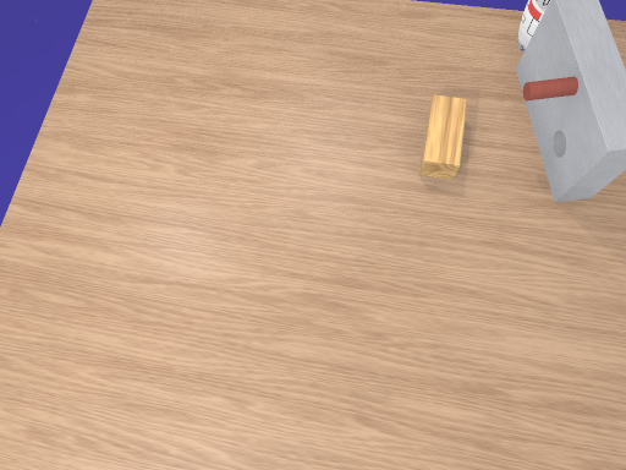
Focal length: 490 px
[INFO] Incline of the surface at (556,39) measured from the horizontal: 90°
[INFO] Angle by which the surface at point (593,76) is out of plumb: 90°
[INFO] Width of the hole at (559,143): 3.2 centimeters
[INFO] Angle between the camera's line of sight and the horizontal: 71°
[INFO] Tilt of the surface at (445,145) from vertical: 90°
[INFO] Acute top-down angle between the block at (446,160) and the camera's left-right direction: 79°
